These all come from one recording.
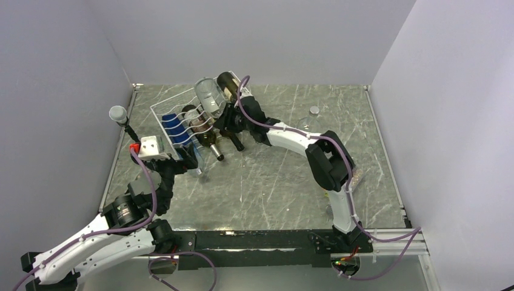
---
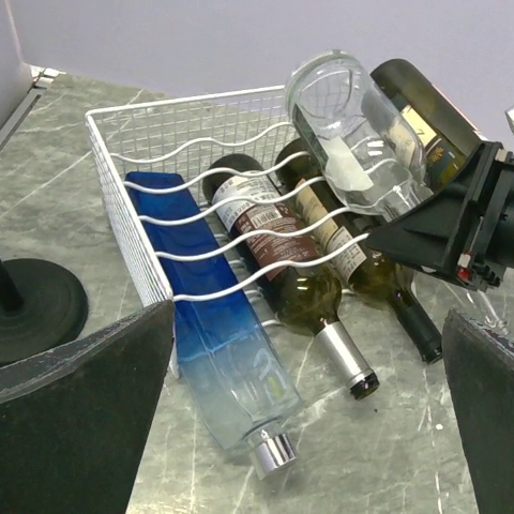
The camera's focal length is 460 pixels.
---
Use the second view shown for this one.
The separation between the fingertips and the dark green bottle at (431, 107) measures 15.1 inches.
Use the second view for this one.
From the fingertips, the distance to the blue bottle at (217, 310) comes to 10.2 inches.
